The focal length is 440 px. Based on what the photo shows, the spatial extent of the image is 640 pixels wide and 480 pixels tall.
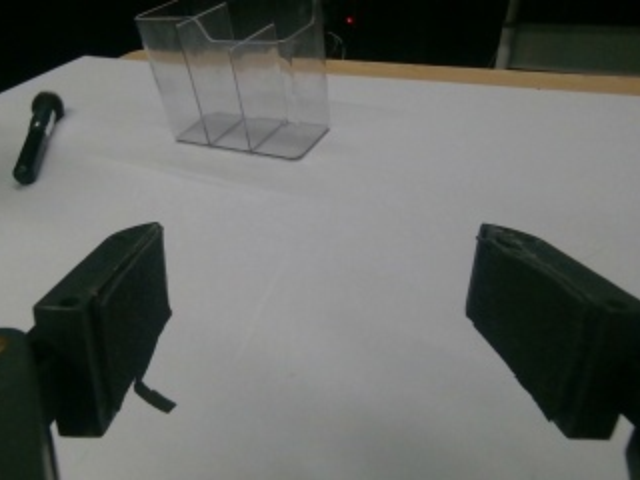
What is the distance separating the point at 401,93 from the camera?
40.1cm

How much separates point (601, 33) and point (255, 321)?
61.56 inches

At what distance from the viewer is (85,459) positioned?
16.4 centimetres

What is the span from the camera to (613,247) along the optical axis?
0.758 ft

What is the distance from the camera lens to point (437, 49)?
1.612 m

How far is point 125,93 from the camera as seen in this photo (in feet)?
1.564

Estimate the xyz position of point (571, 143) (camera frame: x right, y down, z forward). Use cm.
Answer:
(17.0, -6.6, 30.9)

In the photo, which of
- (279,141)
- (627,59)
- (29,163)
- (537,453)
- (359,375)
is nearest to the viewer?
(537,453)

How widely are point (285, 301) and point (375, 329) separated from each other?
0.155 feet

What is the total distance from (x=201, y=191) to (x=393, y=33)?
158.0cm

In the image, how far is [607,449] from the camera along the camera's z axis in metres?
0.156

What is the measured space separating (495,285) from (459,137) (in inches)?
10.21

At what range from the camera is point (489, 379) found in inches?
7.09

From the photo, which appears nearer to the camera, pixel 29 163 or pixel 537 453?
pixel 537 453

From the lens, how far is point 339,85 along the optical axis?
0.428 meters

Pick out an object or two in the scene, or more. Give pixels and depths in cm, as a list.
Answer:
- brush (33, 131): 38.0 cm
- organizer (247, 85): 29.6 cm

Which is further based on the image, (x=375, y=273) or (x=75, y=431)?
(x=375, y=273)

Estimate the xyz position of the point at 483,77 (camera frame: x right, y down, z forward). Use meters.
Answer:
(0.167, -0.168, 0.463)
